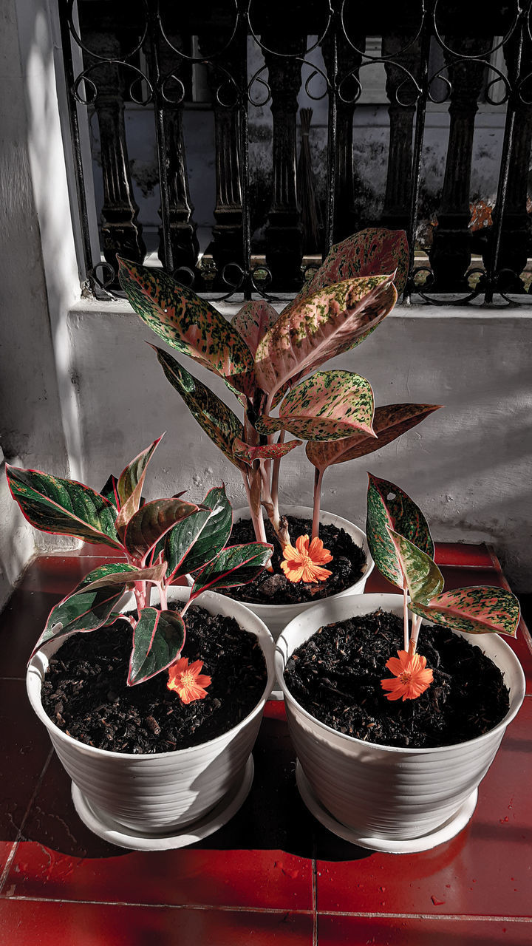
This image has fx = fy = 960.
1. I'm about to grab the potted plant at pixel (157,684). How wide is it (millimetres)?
197mm
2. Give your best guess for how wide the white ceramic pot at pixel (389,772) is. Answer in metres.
0.198m
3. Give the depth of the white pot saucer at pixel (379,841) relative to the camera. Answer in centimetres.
80.9cm
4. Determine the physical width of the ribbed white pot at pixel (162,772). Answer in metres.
0.180m
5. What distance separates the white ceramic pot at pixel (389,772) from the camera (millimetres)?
722mm
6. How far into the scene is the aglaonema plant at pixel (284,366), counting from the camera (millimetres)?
775mm
